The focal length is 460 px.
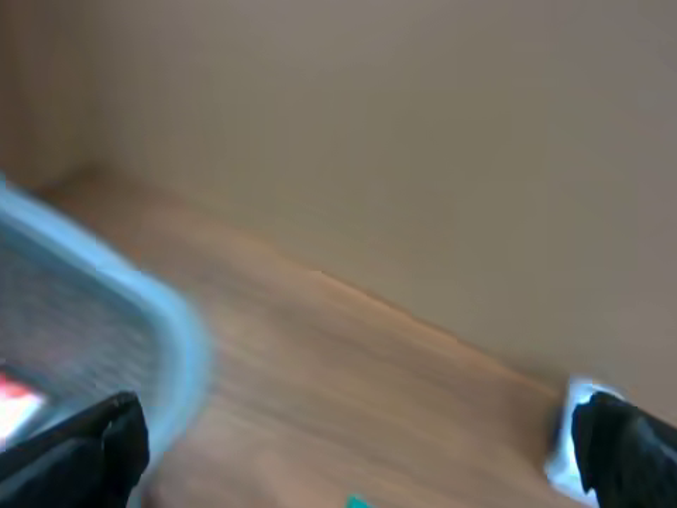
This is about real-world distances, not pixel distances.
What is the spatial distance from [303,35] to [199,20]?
0.464 feet

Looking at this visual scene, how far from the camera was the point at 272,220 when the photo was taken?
2.409ft

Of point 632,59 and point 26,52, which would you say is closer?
point 632,59

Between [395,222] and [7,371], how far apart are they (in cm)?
46.7

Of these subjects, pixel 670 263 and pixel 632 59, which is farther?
pixel 670 263

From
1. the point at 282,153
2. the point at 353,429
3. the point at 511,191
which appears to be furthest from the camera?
the point at 282,153

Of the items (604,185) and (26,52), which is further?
(26,52)

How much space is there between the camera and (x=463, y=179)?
0.552 meters

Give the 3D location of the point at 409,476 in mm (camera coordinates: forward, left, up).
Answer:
(562, -89, -277)

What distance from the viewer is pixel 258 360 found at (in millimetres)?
621

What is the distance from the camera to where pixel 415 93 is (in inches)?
20.13

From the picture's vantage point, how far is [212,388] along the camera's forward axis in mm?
580

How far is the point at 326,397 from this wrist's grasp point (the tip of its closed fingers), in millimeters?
536

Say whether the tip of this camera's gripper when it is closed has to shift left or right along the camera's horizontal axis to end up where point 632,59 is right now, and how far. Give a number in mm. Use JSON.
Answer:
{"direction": "right", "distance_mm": 267}

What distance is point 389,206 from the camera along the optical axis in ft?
2.048

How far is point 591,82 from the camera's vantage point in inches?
16.86

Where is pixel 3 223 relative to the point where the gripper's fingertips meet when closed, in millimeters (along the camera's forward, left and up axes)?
(234, 236, 55)

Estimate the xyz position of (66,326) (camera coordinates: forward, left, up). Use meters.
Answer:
(0.384, 0.220, -0.059)

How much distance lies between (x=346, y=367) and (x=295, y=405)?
0.093 metres

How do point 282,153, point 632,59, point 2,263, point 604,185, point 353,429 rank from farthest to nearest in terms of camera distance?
point 282,153 > point 353,429 > point 604,185 > point 632,59 > point 2,263

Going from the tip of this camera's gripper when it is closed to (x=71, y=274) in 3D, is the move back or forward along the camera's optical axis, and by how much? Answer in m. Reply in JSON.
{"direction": "forward", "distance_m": 0.238}

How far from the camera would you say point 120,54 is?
2.134 ft

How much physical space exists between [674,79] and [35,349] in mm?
635

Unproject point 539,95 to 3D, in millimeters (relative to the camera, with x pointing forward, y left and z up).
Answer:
(456, -207, 163)

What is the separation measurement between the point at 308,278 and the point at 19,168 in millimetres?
443

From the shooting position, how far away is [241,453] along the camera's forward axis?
536 mm

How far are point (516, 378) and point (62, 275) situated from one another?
2.058 ft
